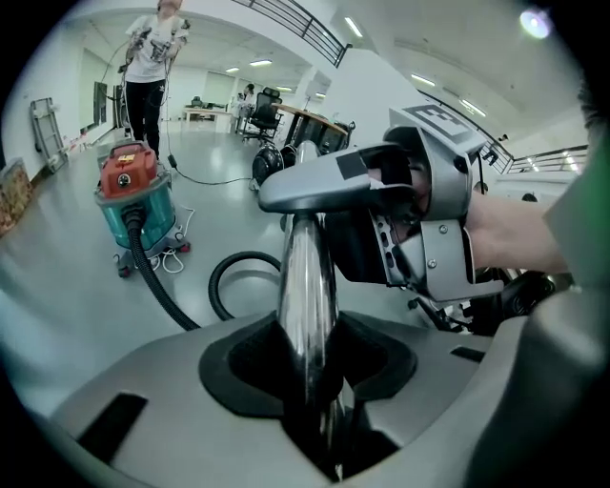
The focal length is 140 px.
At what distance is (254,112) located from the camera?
7.544ft

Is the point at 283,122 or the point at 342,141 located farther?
the point at 283,122

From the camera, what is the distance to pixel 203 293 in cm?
51.6

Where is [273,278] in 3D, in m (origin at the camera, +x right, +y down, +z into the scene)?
(-0.167, 0.192, 0.703)

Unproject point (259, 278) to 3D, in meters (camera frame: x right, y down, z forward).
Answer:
(-0.227, 0.186, 0.673)

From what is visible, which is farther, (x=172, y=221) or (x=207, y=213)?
(x=207, y=213)

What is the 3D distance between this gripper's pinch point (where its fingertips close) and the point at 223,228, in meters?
0.859

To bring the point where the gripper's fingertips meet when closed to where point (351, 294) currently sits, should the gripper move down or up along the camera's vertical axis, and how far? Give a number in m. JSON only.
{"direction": "down", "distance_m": 0.274}

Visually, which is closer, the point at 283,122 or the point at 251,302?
the point at 251,302

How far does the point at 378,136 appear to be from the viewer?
3040 millimetres

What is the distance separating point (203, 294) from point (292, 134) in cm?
219.0

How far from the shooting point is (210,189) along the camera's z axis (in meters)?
1.008

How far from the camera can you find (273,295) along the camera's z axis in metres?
0.638

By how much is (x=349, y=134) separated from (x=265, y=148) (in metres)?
3.306

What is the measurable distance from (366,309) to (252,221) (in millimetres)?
914

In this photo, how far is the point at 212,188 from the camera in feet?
3.354

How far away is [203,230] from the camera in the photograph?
727 millimetres

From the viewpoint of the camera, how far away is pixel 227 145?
2.005 m

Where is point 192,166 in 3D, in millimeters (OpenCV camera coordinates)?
(-1182, -771, 1166)

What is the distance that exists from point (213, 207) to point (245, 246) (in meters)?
0.413

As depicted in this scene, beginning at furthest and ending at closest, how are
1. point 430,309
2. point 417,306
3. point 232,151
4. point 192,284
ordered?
point 232,151 > point 417,306 > point 430,309 > point 192,284

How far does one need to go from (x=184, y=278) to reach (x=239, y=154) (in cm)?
196.5

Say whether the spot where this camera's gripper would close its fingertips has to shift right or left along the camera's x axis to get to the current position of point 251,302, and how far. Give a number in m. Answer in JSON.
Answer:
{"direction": "left", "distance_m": 0.249}

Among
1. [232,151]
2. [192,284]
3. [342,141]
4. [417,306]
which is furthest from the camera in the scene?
[342,141]

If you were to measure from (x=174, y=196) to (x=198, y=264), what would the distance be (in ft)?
2.127

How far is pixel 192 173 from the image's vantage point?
3.502ft

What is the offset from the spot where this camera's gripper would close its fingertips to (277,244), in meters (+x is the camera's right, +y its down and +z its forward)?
(-0.183, -0.030, 0.766)
